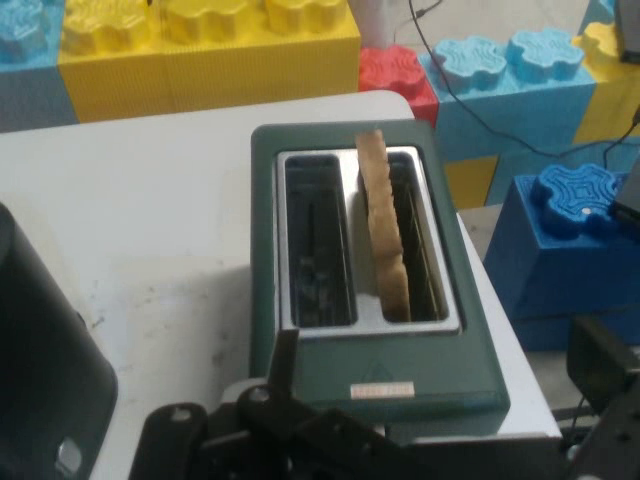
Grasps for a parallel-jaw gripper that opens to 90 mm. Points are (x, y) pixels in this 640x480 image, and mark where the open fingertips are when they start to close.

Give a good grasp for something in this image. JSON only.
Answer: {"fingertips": [[339, 218], [405, 211]]}

